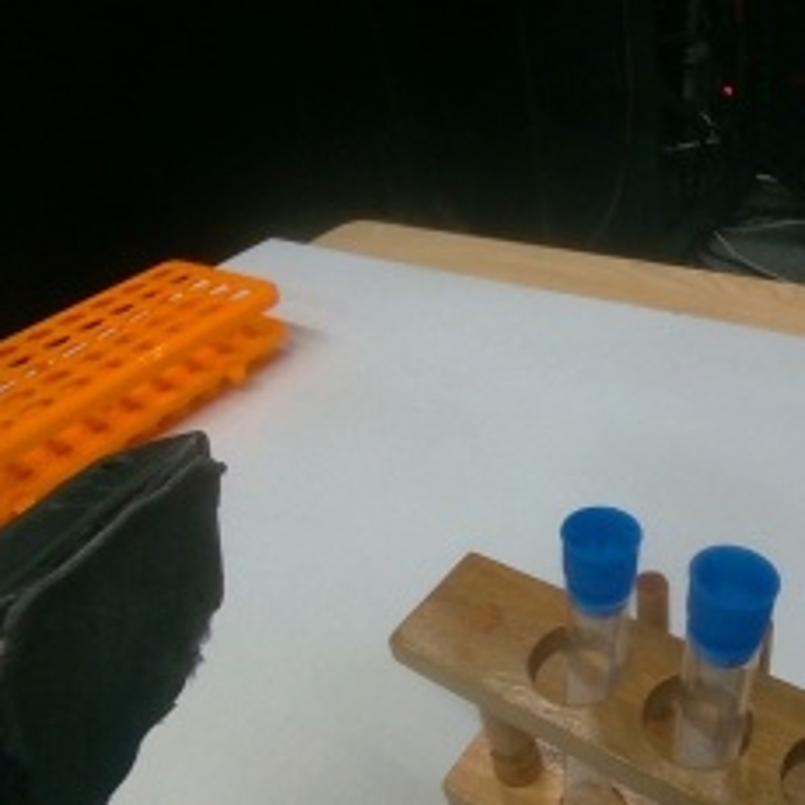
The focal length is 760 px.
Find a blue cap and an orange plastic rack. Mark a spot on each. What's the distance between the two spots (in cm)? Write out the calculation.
Blue cap: pixel (600, 533), depth ≈ 15.3 cm
Orange plastic rack: pixel (96, 376), depth ≈ 40.7 cm
Gap across the image ≈ 24.5 cm
Depth gap = 40.7 − 15.3 = 25.4 cm
Total distance = √(gap across the image² + depth gap²) = √(24.5² + 25.4²) = 35.3 cm
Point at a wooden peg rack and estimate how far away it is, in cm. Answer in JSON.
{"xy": [477, 638], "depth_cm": 18.4}
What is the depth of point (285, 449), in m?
0.412
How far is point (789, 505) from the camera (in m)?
0.321
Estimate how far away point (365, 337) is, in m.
0.502
